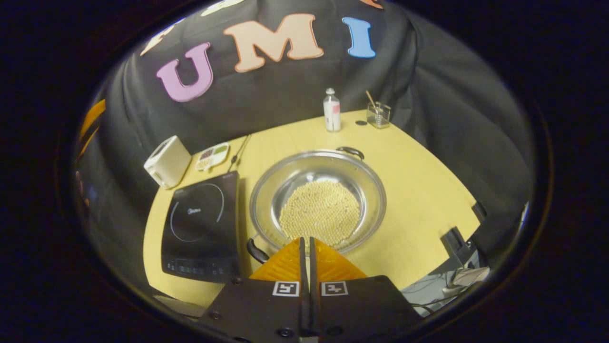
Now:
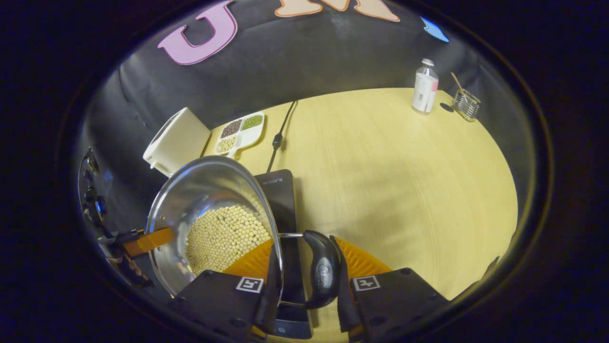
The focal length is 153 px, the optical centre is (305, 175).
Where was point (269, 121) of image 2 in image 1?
[231, 149]
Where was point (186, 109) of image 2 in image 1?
[176, 137]
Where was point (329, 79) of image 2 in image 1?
[271, 117]
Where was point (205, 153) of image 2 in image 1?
[188, 169]
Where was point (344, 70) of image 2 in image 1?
[280, 110]
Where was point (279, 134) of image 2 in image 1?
[236, 155]
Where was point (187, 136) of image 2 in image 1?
[176, 157]
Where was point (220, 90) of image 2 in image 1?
[199, 125]
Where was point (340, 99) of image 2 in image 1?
[278, 131]
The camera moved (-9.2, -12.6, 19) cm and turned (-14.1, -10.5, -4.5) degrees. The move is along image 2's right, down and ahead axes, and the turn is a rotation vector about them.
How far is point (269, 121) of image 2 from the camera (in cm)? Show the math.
Same point in image 1: (231, 149)
Lens distortion: too large to triangulate
Estimated depth ≈ 42.8 cm
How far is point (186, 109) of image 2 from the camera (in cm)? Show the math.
Same point in image 1: (176, 137)
Lens distortion: too large to triangulate
Estimated depth ≈ 33.5 cm
